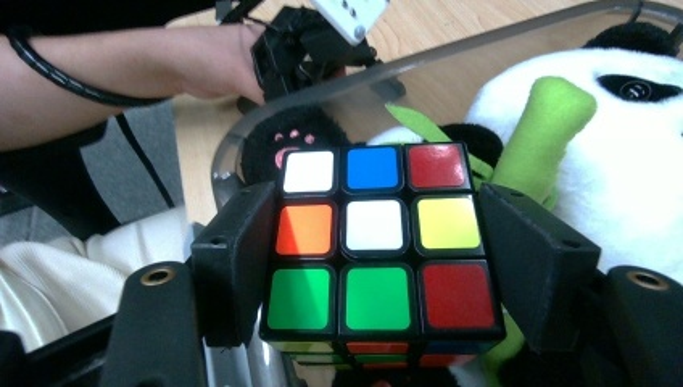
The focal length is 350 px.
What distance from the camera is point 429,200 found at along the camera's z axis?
0.319 ft

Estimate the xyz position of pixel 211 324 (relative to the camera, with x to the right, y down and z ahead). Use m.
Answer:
(-0.026, 0.027, 0.071)

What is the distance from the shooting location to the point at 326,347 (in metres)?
0.085

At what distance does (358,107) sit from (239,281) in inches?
5.08

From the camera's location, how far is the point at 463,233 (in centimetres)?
9.1

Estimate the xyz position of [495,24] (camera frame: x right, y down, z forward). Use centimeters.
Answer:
(17.2, -18.7, 38.8)

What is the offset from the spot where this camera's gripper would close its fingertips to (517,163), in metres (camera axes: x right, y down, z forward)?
(0.055, -0.017, 0.014)

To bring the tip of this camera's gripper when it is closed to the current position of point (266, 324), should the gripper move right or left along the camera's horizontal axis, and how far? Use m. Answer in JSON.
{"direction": "left", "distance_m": 0.027}

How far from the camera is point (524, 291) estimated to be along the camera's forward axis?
0.244ft

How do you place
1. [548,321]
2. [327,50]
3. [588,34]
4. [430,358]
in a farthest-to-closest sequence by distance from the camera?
[327,50], [588,34], [430,358], [548,321]

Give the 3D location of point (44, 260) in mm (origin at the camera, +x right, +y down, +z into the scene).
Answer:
(-241, 55, 282)

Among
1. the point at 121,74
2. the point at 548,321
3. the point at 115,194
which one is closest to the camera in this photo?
the point at 548,321

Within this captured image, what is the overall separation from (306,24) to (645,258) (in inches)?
8.82

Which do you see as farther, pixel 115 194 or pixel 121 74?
pixel 115 194

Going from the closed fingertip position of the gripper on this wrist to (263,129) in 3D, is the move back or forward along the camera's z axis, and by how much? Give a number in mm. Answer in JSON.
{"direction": "forward", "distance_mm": 56}

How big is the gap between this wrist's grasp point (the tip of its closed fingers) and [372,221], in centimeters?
1.7

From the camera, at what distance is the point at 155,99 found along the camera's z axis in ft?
1.036

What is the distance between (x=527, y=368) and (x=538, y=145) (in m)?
0.072

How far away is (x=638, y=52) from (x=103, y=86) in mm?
367

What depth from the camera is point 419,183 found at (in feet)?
0.330

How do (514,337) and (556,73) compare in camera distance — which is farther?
(556,73)

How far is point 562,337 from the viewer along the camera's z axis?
0.228 ft

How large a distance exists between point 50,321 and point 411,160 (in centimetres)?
28.2

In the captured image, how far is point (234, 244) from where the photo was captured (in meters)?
0.068

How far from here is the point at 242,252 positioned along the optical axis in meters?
0.071

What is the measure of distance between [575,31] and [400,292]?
190 mm

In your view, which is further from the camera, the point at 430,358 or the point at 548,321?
the point at 430,358
